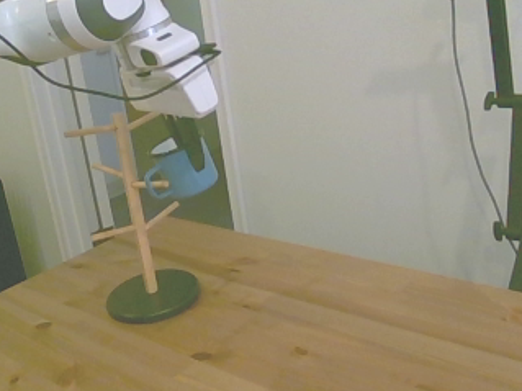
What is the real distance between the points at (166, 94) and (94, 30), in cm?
15.9
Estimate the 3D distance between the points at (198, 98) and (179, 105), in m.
0.048
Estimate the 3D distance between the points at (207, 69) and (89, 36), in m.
0.156
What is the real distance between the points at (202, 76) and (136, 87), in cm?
15.6
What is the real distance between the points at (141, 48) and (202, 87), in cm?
9.3
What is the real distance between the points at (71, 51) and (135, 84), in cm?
16.7
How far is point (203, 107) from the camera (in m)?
0.826
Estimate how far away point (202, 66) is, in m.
0.826
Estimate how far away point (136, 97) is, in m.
0.956
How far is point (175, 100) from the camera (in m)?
0.859
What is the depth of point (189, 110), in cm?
84.3
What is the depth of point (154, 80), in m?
0.886
